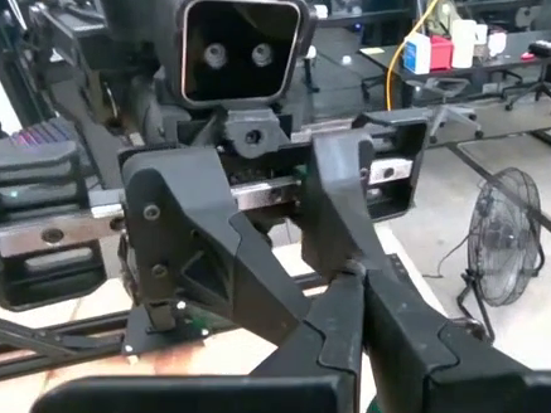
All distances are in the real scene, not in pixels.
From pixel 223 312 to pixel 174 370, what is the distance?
0.51m

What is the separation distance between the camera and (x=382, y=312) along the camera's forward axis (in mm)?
79

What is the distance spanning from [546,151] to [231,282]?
3.42 metres

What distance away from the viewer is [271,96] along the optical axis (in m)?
0.17

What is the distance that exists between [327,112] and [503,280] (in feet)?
9.03

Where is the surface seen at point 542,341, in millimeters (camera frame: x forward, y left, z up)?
(1477, -1058, -538)

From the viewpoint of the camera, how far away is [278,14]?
0.15m

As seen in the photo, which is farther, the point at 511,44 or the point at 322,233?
the point at 511,44

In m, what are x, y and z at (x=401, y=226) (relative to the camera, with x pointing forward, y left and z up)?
(2.271, -0.726, -0.112)

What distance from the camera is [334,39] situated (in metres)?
3.92

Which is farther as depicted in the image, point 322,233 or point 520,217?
point 520,217

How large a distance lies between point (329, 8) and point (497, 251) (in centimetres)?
297.0

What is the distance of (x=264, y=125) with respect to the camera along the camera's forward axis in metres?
0.17

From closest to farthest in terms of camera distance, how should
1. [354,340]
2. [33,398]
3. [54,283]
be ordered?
1. [354,340]
2. [54,283]
3. [33,398]

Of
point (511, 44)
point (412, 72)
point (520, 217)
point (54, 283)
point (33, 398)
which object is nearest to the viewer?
point (54, 283)

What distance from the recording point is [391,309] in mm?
77

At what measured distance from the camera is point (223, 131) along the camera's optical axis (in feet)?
0.53

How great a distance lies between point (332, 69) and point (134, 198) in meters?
4.30

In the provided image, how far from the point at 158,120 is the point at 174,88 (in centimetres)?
2.5

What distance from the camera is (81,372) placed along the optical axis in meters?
0.61

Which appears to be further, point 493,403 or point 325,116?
point 325,116

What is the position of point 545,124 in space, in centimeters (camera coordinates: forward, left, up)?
(325.0, -232.5, 71.7)

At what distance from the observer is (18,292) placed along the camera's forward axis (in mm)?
155
